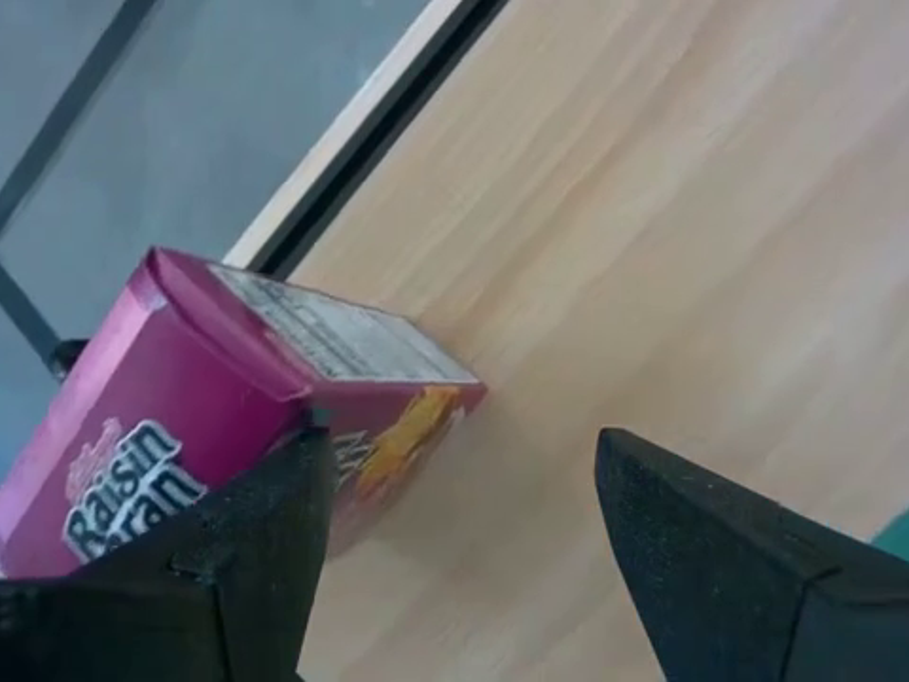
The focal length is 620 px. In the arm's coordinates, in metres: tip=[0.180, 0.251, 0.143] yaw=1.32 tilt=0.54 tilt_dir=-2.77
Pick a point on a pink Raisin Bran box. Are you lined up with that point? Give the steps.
Pink Raisin Bran box: pixel (160, 446)
Where the gripper would land: (544, 426)
Gap right in the image ≈ -0.046 m
Gap up in the image ≈ 0.003 m
Image right, in the arm's axes = (cos(yaw), sin(yaw)) = (cos(1.32), sin(1.32)) = (0.248, 0.969)
Image up, in the arm's axes = (-sin(yaw), cos(yaw)) = (-0.969, 0.248)
Move = gap right × image right + gap up × image up = -0.046 × (0.248, 0.969) + 0.003 × (-0.969, 0.248) = (-0.014, -0.044) m
New position = tip + move = (0.180, 0.251) + (-0.014, -0.044) = (0.166, 0.207) m
Length of the move = √((-0.014)² + (-0.044)²) = 0.046 m
Lined up (within 0.02 m)? 0.046 ≥ 0.02, so no
